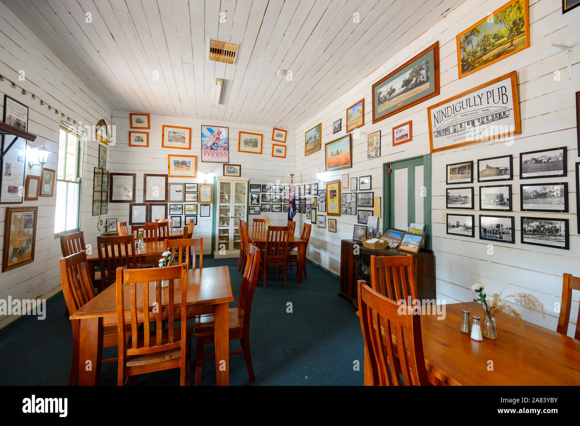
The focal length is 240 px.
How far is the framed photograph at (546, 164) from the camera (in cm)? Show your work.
Opposite edges: (519, 164), (566, 161)
Physical span ≈ 37.5 cm
Span in pixels = √((566 - 519)² + (164 - 161)²) = 47 px
Depth = focal length × physical span / span in pixels = 240 × 37.5 / 47 = 191.5 cm
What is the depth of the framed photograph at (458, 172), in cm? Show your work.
Opposite edges: (446, 172), (473, 172)
Physical span ≈ 28.7 cm
Span in pixels = 473 - 446 = 27 px
Depth = focal length × physical span / span in pixels = 240 × 28.7 / 27 = 255.1 cm
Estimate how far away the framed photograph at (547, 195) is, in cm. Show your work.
Opposite edges: (520, 197), (568, 197)
Physical span ≈ 37.6 cm
Span in pixels = 568 - 520 = 48 px
Depth = focal length × physical span / span in pixels = 240 × 37.6 / 48 = 188.0 cm
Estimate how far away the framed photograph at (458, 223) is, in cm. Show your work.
Opposite edges: (446, 225), (474, 225)
Physical span ≈ 30.0 cm
Span in pixels = 474 - 446 = 28 px
Depth = focal length × physical span / span in pixels = 240 × 30.0 / 28 = 257.1 cm
